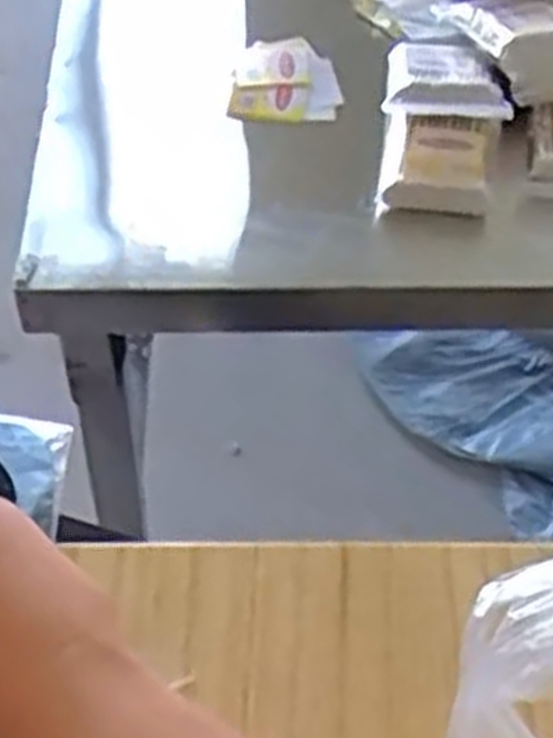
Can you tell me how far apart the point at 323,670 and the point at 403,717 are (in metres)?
0.030

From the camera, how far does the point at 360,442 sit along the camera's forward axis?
1122 millimetres

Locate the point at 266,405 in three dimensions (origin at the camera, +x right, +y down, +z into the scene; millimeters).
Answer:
(-11, 40, 1184)

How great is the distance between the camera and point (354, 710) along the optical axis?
1.129ft

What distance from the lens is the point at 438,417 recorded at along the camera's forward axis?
109.5cm

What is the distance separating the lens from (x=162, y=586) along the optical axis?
37.4 cm

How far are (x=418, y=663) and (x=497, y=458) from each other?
730mm

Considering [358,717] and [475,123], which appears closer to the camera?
[358,717]

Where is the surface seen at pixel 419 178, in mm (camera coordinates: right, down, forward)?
(74, -98, 599)

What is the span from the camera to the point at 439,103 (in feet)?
1.994

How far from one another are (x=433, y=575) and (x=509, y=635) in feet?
0.458

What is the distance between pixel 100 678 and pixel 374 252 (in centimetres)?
36.4

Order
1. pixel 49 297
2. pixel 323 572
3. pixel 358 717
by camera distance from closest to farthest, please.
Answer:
pixel 358 717, pixel 323 572, pixel 49 297

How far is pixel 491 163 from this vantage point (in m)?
0.608

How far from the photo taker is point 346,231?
1.969ft

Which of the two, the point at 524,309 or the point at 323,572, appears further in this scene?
the point at 524,309

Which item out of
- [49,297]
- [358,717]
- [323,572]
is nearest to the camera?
[358,717]

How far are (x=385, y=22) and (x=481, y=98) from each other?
0.430 ft

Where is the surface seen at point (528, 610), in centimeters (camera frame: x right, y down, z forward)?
(5.6, 5.4, 24.7)

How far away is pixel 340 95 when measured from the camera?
66.7 cm

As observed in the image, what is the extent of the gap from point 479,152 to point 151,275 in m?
0.187

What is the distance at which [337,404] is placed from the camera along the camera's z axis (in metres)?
1.148
